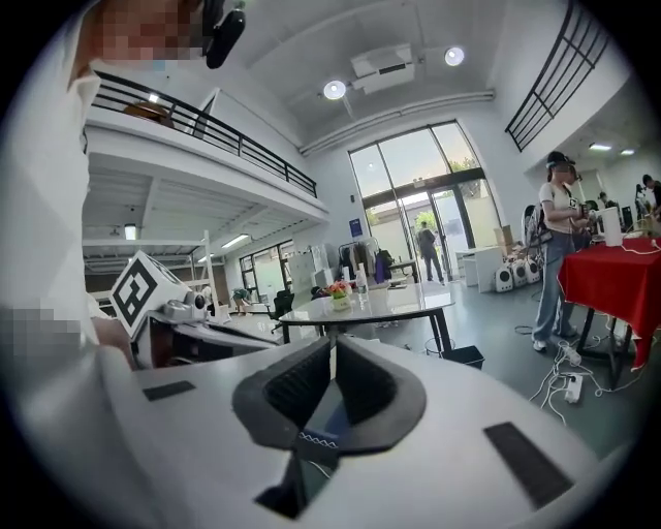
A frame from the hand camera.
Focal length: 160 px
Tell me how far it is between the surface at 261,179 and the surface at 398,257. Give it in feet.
11.8 feet
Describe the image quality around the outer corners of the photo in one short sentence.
The corners are dark because of the round fisheye view.
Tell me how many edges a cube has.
12 edges
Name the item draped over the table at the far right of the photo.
a red tablecloth
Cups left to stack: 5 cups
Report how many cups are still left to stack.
5 cups
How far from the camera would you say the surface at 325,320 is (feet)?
2.9 feet
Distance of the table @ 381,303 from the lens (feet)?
3.2 feet
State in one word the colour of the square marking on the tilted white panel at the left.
Black
